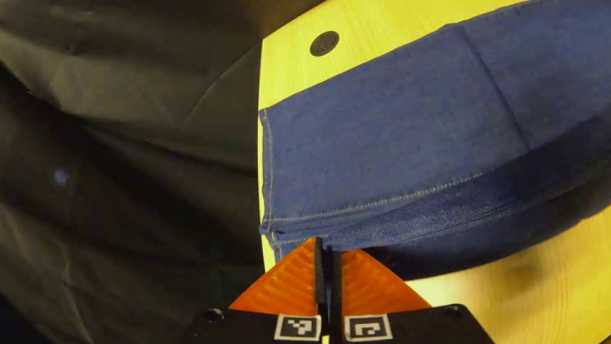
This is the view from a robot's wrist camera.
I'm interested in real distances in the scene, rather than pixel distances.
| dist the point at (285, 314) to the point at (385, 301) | 36 millimetres |
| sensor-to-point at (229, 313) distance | 73 millimetres |
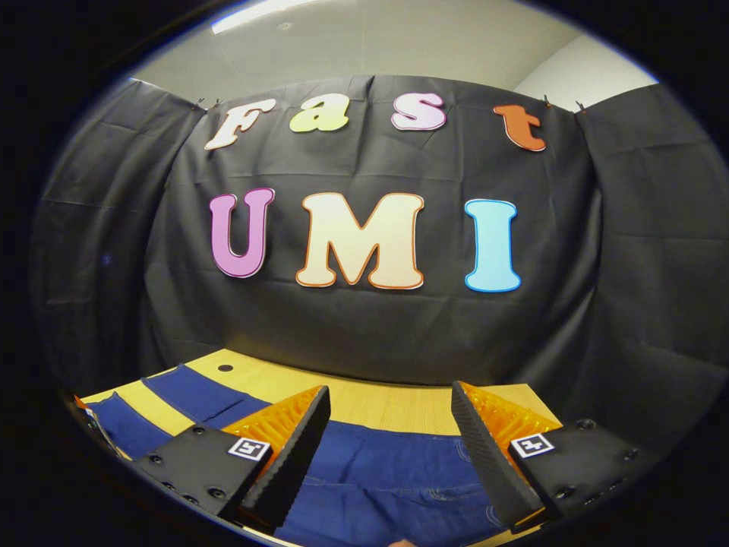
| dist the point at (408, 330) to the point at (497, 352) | 294 millimetres |
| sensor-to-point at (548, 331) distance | 614 millimetres |
